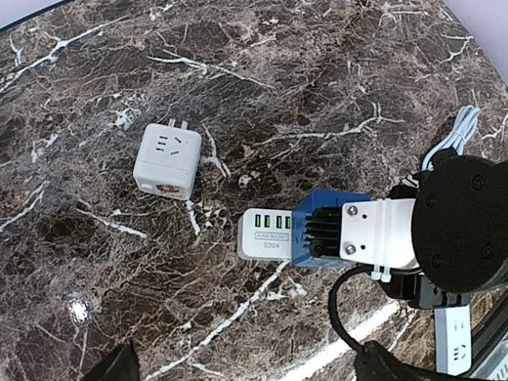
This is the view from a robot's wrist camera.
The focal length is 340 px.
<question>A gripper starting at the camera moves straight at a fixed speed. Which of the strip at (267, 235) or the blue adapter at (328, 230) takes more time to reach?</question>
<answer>The strip</answer>
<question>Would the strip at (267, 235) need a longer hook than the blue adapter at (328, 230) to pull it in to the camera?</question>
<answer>Yes</answer>
